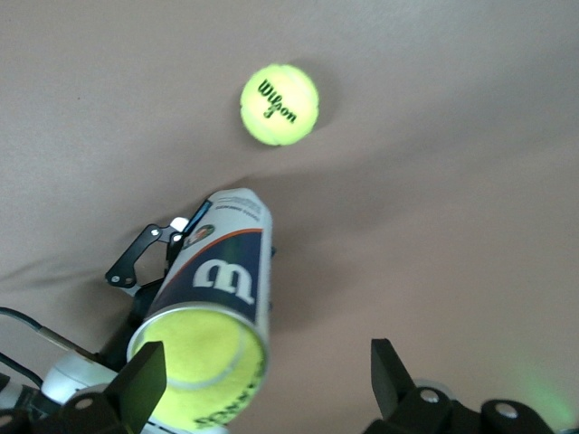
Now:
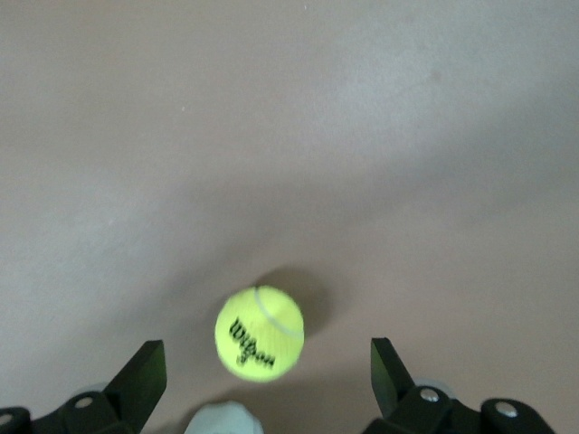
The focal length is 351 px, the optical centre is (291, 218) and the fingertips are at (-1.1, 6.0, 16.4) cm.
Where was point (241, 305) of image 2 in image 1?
[268, 71]
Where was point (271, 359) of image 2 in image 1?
[293, 117]
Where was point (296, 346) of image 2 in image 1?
[312, 114]
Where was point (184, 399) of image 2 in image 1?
[199, 183]
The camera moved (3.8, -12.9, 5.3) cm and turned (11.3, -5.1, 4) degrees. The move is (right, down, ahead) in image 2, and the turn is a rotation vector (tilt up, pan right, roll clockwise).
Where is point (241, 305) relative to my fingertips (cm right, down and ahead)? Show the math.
In image 1: (268, 71)
Lens distortion: small
Corrected for the turn = (268, 71) rotated by (-11.3, 5.1, -4) degrees = (293, 148)
Shift in y = 148 - 305 = -157 px
Pixels from centre = 148 - 218 = -70 px
Depth = (focal length * move down - pixels from centre * move ahead) / shift = (351 * (-12.9) - (-70) * 5.3) / (-157) = (-4527.9 - (-371)) / (-157) = -4156.9 / (-157) = 26.5 cm
Right of the camera = (x - centre x) * depth / focal length = (241 - 291) * 26.5 / 351 = -3.8 cm
Down from the camera = (y - centre y) * depth / focal length = (305 - 218) * 26.5 / 351 = 6.6 cm
Offset = (right, down, depth) - fingertips = (-3.8, 6.6, 26.5) - (-1.1, 6.0, 16.4) = (-2.7, 0.6, 10.1) cm
Between the fingers? no
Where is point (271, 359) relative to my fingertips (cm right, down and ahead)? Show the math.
In image 1: (293, 117)
Lens distortion: small
Corrected for the turn = (293, 117) rotated by (-11.3, 5.1, -4) degrees = (319, 188)
Shift in y = 188 - 359 = -171 px
Pixels from centre = 188 - 218 = -30 px
Depth = (focal length * move down - pixels from centre * move ahead) / shift = (351 * (-12.9) - (-30) * 5.3) / (-171) = (-4527.9 - (-159)) / (-171) = -4368.9 / (-171) = 25.5 cm
Right of the camera = (x - centre x) * depth / focal length = (271 - 291) * 25.5 / 351 = -1.5 cm
Down from the camera = (y - centre y) * depth / focal length = (359 - 218) * 25.5 / 351 = 10.2 cm
Offset = (right, down, depth) - fingertips = (-1.5, 10.2, 25.5) - (-1.1, 6.0, 16.4) = (-0.4, 4.2, 9.1) cm
Between the fingers? no
